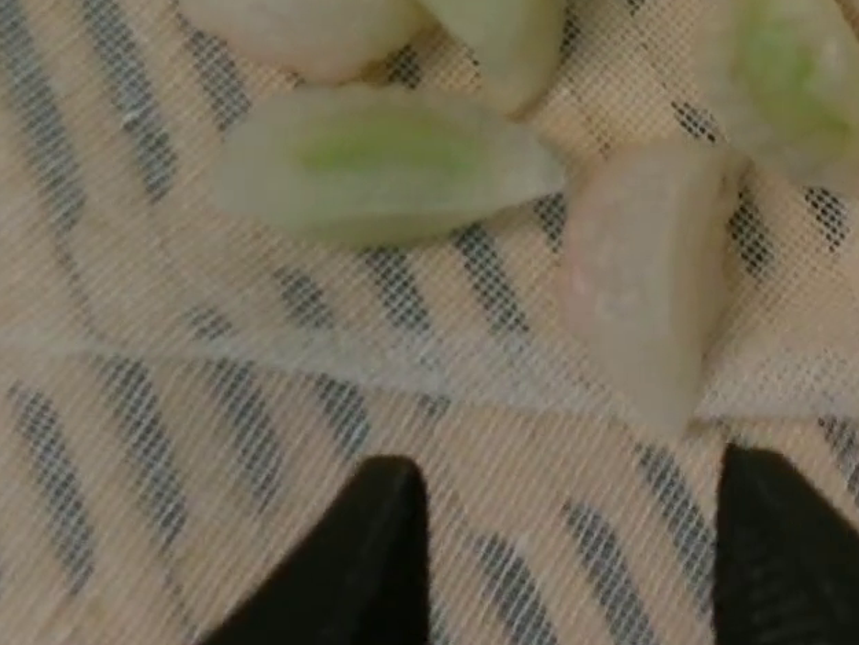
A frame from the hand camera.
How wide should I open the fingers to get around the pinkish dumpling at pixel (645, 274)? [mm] Looks like 28 mm.
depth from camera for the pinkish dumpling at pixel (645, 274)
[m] Close to 0.200 m.
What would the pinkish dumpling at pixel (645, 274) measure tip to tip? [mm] I'd put the pinkish dumpling at pixel (645, 274) at 46 mm.
